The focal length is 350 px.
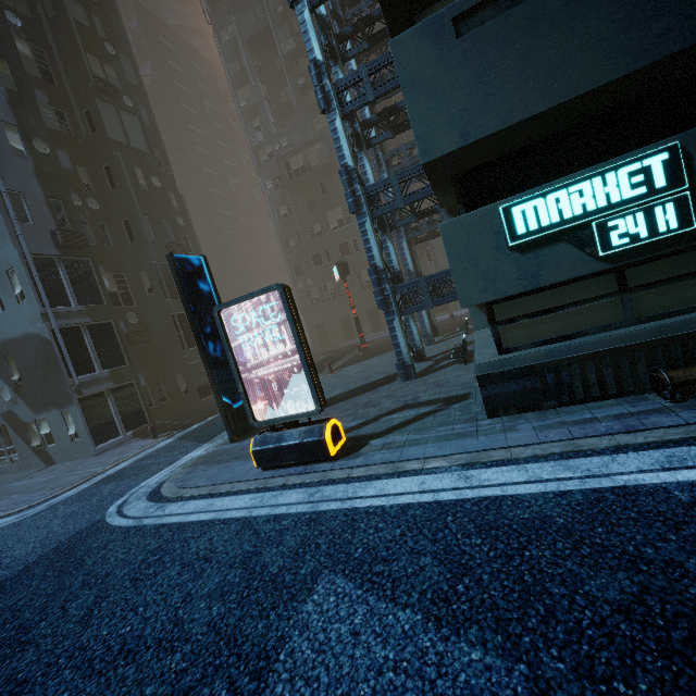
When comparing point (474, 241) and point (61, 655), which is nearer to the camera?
point (61, 655)

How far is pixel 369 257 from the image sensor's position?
34.3 ft

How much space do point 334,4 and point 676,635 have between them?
21156 mm

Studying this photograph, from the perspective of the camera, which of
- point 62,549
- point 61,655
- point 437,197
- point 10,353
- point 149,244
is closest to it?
point 61,655

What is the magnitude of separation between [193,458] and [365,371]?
747 centimetres

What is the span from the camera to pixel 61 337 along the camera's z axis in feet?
45.6

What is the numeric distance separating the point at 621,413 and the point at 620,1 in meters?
5.57

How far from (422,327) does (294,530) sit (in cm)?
1292

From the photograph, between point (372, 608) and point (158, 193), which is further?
point (158, 193)

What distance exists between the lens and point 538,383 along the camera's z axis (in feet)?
19.0

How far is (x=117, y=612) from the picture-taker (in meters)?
4.05

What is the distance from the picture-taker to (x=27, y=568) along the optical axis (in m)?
5.95

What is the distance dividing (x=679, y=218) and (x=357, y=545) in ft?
19.8

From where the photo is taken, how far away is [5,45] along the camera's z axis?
49.4ft

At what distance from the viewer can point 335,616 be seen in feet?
10.2

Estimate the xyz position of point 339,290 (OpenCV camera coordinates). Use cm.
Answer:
(-86, -602, 3669)

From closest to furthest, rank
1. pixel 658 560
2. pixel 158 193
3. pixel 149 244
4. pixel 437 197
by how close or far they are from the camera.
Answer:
pixel 658 560
pixel 437 197
pixel 149 244
pixel 158 193

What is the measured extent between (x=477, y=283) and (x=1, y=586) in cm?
916

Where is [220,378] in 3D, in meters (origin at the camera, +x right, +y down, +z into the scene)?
(-3.62, 0.88, 9.85)

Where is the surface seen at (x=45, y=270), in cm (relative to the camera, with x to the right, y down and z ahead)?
(-1257, -323, 1444)

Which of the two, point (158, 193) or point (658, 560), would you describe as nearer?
point (658, 560)

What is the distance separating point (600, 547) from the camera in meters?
2.98

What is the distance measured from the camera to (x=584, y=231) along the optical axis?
17.1 feet
